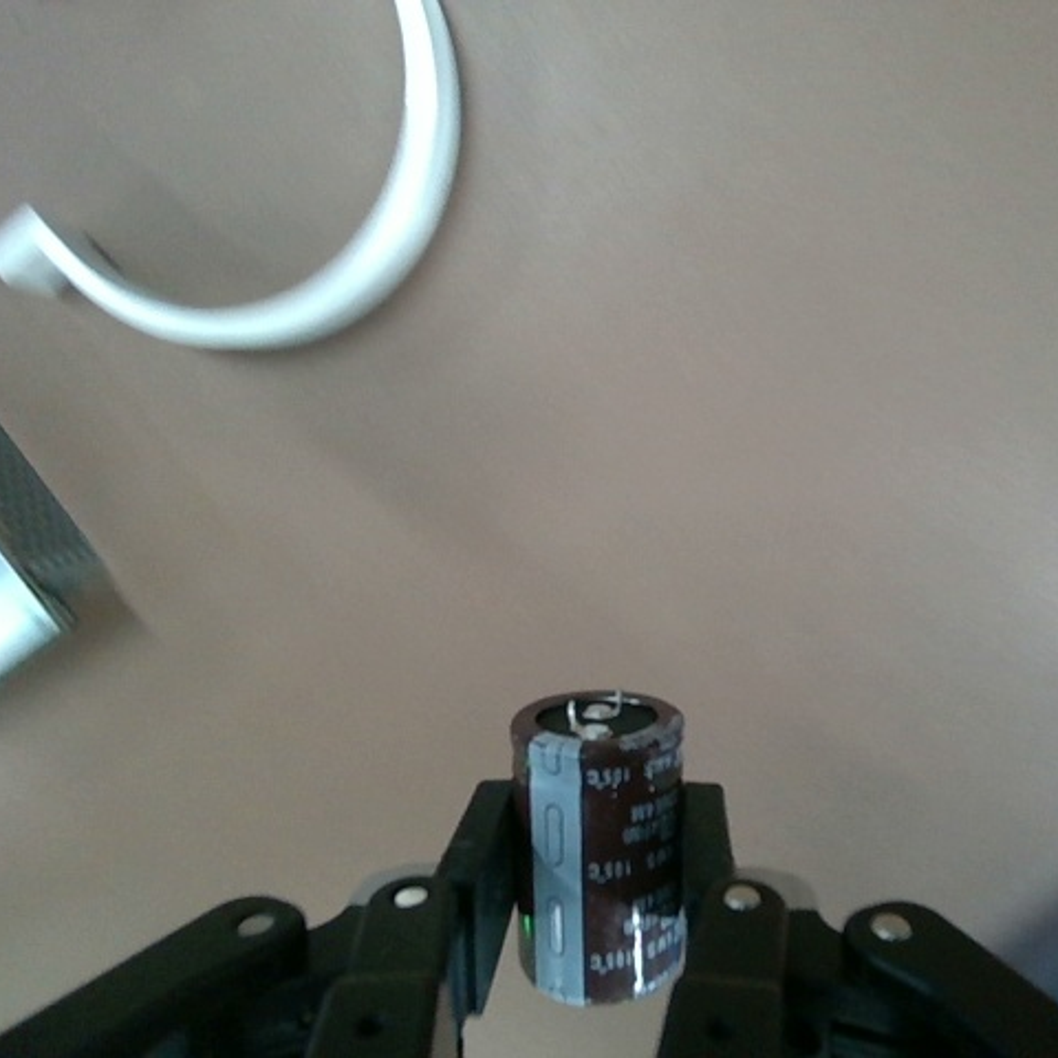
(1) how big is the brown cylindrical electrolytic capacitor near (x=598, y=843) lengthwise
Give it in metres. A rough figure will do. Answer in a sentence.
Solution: The actual length of the brown cylindrical electrolytic capacitor near (x=598, y=843) is close to 0.05 metres.
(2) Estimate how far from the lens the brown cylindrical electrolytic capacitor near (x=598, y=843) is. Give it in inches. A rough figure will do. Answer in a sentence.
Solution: The distance between the lens and the brown cylindrical electrolytic capacitor near (x=598, y=843) is 5 inches.
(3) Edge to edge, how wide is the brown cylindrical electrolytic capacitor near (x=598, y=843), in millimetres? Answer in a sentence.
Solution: The width across the brown cylindrical electrolytic capacitor near (x=598, y=843) works out to 27 millimetres.
